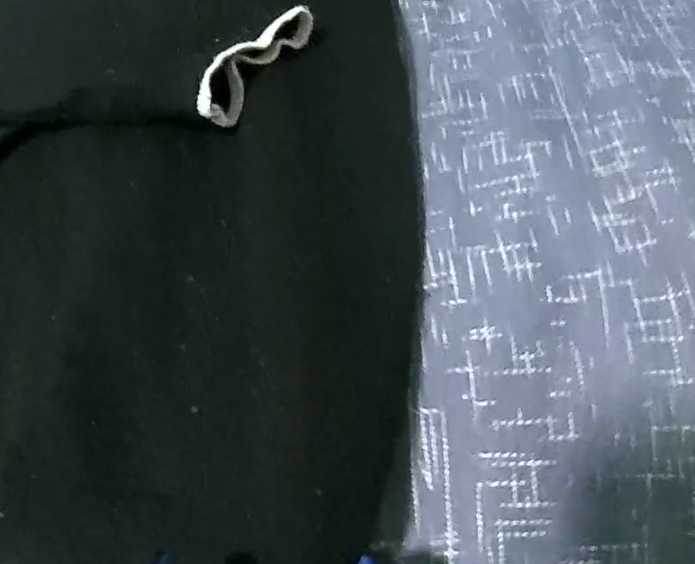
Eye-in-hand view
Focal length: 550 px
In this image, the depth of point (590, 296) is roughly 5 inches.
In this image, the depth of point (200, 54) is roughly 8 inches.
In this image, the depth of point (209, 7) is roughly 8 inches.
In this image, the depth of point (64, 398) is roughly 7 inches.
In this image, the depth of point (195, 193) is roughly 7 inches.
In this image, the depth of point (317, 390) is roughly 6 inches.
